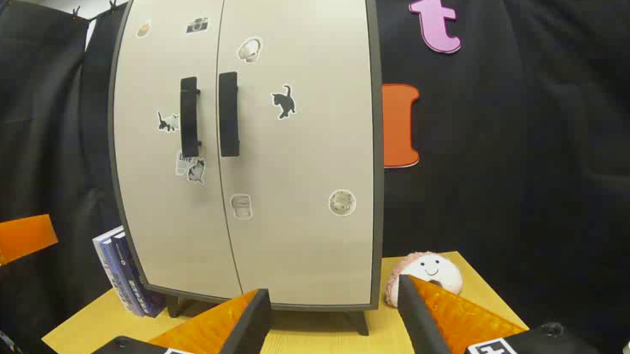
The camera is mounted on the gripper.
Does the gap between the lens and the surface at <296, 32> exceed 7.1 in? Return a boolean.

True

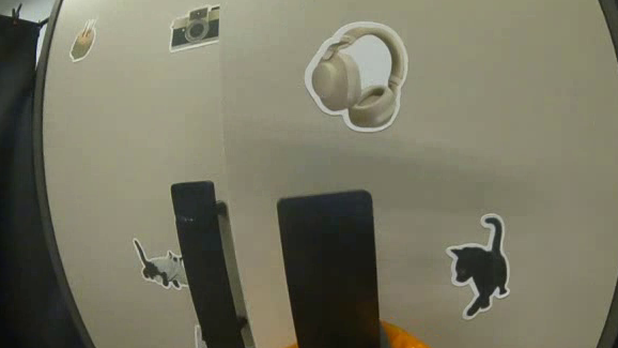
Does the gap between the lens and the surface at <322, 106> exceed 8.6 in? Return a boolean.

False

